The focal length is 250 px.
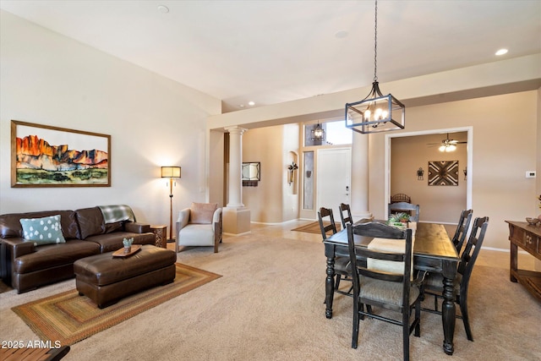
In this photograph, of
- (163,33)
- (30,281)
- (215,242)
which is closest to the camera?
(30,281)

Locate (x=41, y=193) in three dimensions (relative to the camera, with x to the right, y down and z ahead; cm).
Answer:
(-330, 18, 364)

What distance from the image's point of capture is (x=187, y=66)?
15.2ft

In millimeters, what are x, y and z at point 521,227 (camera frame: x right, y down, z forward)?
(2947, 555, 2957)

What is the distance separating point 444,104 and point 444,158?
9.94 ft

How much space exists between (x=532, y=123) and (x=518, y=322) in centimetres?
426

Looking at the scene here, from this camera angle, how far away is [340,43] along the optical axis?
146 inches

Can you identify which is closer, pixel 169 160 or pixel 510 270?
pixel 510 270

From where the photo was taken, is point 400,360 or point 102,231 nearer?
point 400,360

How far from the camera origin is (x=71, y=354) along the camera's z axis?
1820mm

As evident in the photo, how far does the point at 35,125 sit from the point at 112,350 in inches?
134

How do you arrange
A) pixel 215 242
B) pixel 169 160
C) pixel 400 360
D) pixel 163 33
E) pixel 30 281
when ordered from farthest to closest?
1. pixel 169 160
2. pixel 215 242
3. pixel 163 33
4. pixel 30 281
5. pixel 400 360

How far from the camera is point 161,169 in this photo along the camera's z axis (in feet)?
16.8

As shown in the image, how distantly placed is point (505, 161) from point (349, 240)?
5005mm

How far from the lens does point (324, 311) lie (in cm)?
245

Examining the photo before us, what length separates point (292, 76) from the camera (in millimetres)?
4898

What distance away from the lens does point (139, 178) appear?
4809 mm

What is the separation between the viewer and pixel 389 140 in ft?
20.3

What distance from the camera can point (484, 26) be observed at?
127 inches

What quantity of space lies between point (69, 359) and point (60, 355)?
861 millimetres

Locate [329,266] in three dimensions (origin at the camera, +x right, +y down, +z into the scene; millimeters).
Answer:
(555, 814, 2383)

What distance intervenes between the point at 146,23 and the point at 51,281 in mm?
3477

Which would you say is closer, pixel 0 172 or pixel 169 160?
pixel 0 172
